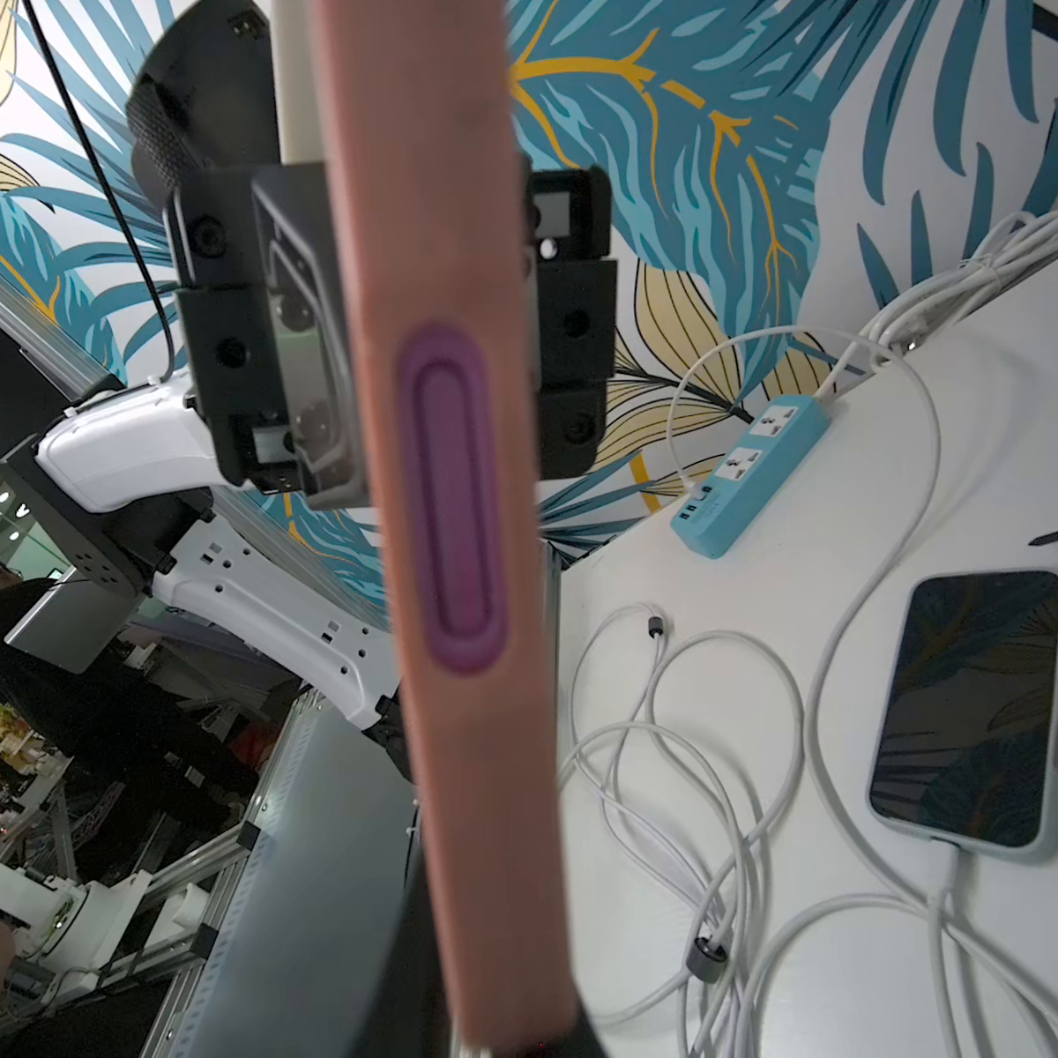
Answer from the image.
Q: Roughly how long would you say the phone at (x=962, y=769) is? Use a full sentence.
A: The physical length of the phone at (x=962, y=769) comes to roughly 15 cm.
